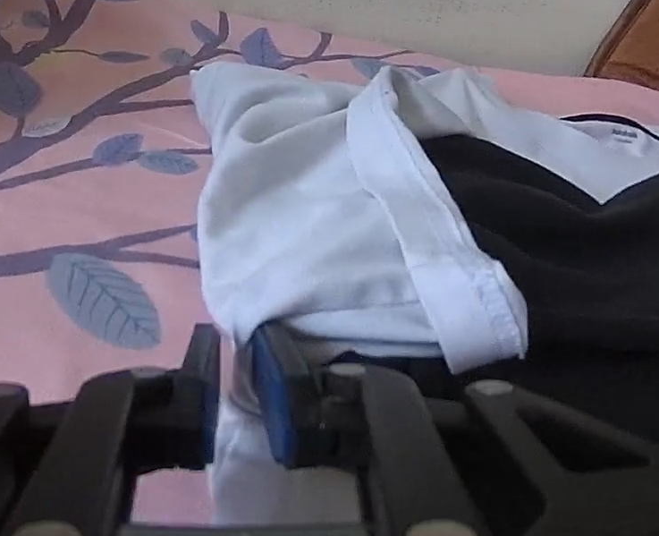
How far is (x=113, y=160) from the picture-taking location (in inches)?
9.59

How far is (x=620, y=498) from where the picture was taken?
2.74 inches

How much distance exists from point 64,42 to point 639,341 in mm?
303

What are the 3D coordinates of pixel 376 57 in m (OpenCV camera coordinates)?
(0.031, -0.127, 0.392)

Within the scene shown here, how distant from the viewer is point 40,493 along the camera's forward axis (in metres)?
0.067

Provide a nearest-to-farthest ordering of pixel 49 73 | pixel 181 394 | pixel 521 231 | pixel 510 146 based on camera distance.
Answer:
1. pixel 181 394
2. pixel 521 231
3. pixel 49 73
4. pixel 510 146

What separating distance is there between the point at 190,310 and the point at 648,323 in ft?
0.489

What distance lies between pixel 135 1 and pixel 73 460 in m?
0.345

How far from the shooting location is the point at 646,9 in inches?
16.12

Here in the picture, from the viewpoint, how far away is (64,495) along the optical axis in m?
0.068

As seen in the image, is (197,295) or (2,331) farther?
(197,295)

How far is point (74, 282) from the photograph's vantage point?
0.189 meters

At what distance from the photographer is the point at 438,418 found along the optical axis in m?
0.093

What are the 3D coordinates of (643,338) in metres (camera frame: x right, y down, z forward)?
(0.105, 0.026, 0.204)

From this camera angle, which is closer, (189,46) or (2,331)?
(2,331)

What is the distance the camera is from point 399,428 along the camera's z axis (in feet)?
0.289

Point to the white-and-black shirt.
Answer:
(316, 196)

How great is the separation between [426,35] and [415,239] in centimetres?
29.6
